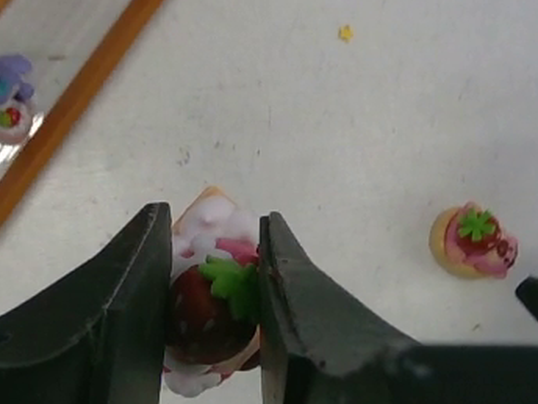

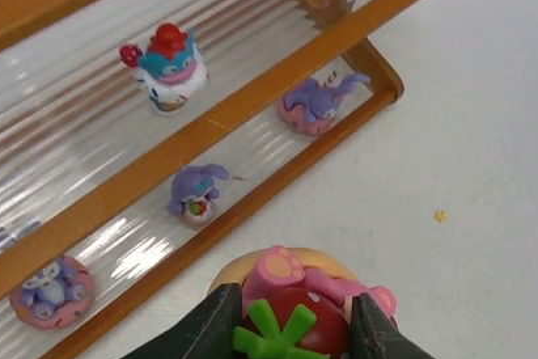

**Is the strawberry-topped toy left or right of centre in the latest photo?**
left

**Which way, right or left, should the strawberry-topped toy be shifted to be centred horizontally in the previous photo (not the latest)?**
left

